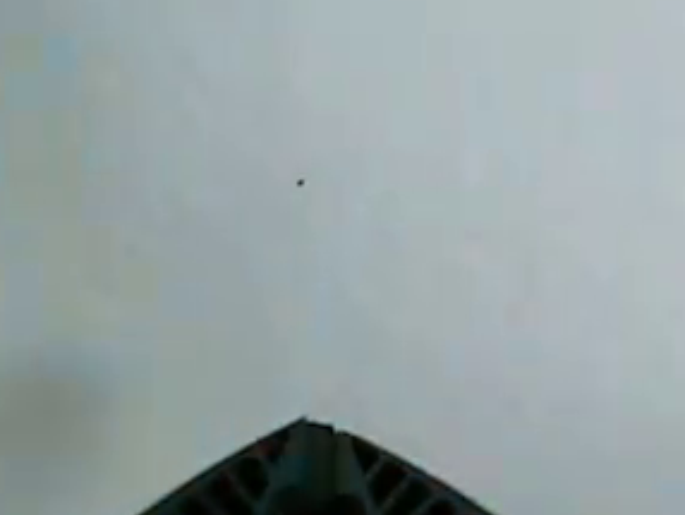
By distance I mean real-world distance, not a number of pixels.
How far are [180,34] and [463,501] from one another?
0.077m

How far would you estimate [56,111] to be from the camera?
156mm

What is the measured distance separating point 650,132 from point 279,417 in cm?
7.2

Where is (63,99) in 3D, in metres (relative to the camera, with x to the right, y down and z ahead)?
(-0.039, -0.022, 0.156)

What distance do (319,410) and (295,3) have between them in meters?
0.064

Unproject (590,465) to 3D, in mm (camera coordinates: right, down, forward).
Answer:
(41, 34, 176)

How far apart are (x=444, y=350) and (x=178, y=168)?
0.049 m

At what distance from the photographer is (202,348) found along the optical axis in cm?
17.0

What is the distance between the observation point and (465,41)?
0.494 feet

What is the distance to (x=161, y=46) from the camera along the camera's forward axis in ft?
0.500

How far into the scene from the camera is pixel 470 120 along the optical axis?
0.507 feet

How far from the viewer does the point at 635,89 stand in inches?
5.99

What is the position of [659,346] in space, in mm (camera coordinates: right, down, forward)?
(50, 14, 167)

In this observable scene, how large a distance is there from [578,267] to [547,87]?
1.11 inches

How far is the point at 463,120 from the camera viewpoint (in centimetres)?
15.5

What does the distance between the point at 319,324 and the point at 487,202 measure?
32mm

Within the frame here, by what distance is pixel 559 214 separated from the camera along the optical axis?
0.160m

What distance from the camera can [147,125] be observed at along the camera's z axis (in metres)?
0.157
